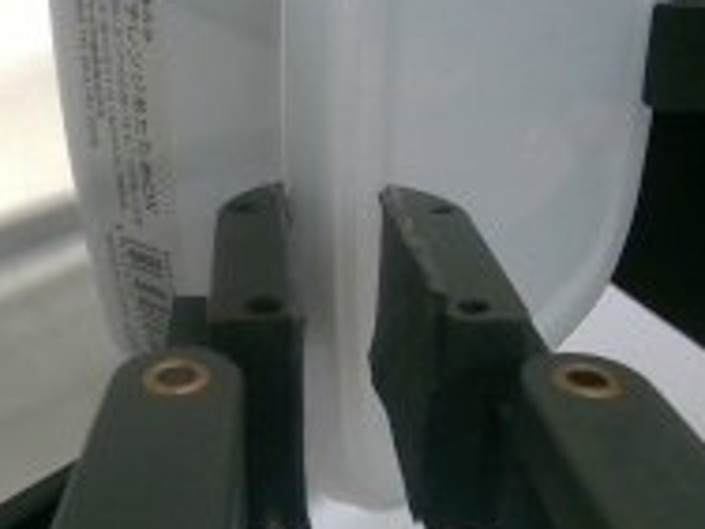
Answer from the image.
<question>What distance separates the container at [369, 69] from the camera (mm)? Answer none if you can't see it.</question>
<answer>118 mm</answer>
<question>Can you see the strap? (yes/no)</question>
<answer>No</answer>
